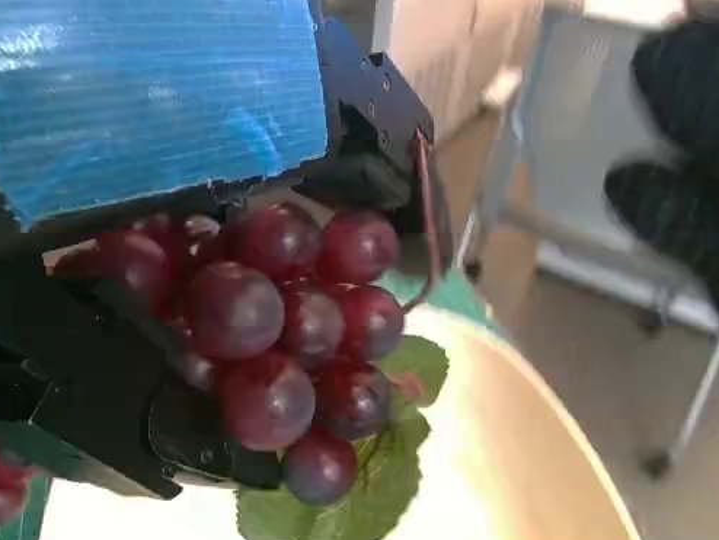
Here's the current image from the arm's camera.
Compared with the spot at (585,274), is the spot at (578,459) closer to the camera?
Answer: Yes.
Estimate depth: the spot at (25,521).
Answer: Approximately 26 centimeters.
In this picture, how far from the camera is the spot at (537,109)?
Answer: Approximately 100 centimeters.
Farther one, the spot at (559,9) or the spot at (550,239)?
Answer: The spot at (550,239).
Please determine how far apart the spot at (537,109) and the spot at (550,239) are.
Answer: Approximately 27 centimeters.
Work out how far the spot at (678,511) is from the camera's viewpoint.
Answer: Approximately 123 centimeters.
